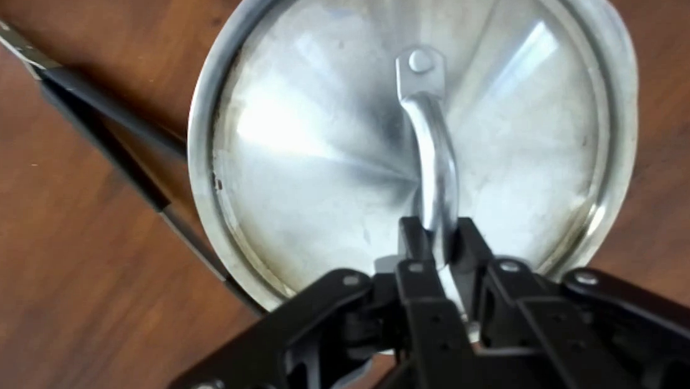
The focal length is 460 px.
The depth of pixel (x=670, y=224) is 14 inches.
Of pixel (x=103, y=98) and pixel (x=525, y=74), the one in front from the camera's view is pixel (x=525, y=74).
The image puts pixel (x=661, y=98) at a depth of 12 inches.
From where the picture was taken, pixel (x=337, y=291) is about 5 inches away.
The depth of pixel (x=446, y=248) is 6 inches.
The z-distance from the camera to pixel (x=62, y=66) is 13 inches.
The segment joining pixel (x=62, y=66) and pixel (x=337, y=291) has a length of 13 inches.
